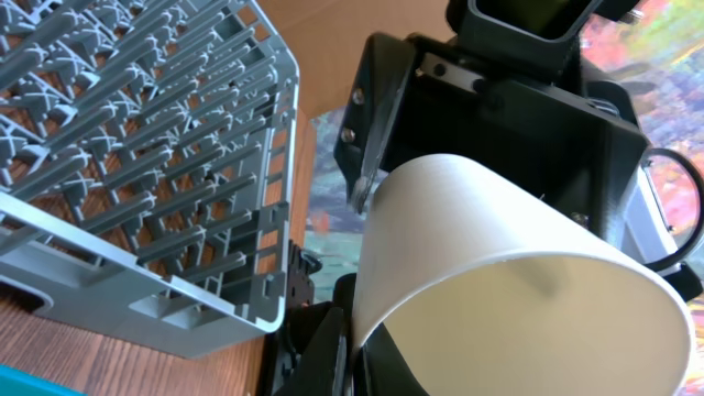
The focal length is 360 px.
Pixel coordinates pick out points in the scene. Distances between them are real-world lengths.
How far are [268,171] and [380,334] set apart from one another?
443 mm

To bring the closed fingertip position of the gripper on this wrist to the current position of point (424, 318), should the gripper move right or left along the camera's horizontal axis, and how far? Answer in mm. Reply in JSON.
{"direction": "right", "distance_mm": 27}

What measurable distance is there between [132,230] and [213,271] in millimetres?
86

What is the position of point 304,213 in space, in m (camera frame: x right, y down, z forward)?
(-0.097, 0.029, 0.705)

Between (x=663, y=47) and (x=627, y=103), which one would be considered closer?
(x=627, y=103)

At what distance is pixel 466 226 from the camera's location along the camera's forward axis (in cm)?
8.1

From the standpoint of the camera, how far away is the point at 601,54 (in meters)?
0.821

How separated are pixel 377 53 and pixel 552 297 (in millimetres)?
112

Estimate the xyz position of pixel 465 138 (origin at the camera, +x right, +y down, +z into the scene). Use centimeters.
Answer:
(5.3, -2.9, 16.9)

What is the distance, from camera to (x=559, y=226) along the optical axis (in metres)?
0.079

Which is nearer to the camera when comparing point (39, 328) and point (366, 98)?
point (366, 98)

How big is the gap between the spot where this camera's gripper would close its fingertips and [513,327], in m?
0.063

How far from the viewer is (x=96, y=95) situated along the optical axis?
338mm

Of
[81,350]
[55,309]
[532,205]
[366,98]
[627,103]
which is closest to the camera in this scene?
[532,205]

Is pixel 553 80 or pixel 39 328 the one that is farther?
pixel 39 328

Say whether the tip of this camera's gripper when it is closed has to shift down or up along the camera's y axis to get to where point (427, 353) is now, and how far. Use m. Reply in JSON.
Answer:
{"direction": "down", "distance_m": 0.022}

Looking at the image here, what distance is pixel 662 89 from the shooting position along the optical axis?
847 mm

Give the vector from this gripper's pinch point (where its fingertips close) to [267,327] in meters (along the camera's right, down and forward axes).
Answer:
(-0.078, 0.084, 0.232)

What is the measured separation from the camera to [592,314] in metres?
0.105

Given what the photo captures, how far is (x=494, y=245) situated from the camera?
71 mm

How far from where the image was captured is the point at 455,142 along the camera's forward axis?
171 mm

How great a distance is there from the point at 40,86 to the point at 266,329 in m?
0.285

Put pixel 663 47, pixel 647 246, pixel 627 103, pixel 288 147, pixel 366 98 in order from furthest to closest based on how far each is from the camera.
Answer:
1. pixel 663 47
2. pixel 288 147
3. pixel 647 246
4. pixel 627 103
5. pixel 366 98

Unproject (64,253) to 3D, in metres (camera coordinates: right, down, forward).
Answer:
(-0.184, 0.035, 0.225)

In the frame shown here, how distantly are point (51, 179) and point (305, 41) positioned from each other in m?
0.604

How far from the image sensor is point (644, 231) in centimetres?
31.7
